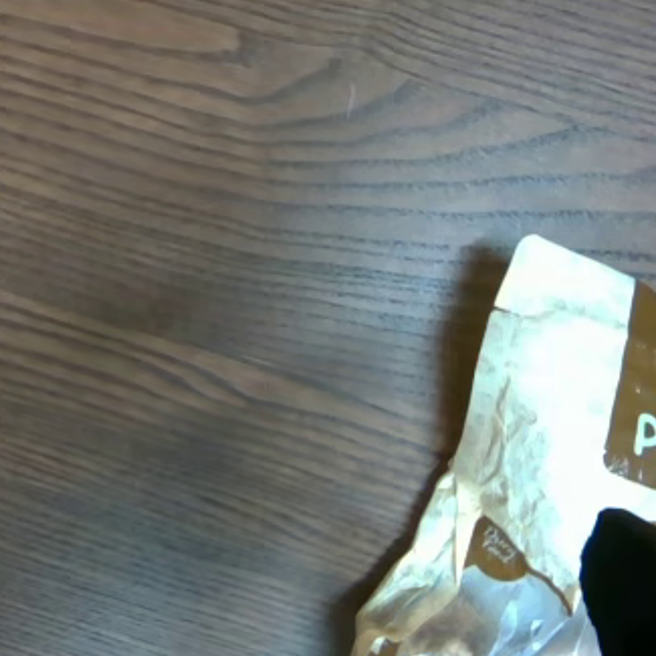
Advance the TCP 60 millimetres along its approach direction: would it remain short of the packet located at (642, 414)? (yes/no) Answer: yes
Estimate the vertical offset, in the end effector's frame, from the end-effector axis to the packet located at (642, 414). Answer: down by 48 millimetres
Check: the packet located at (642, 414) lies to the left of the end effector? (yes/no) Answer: no
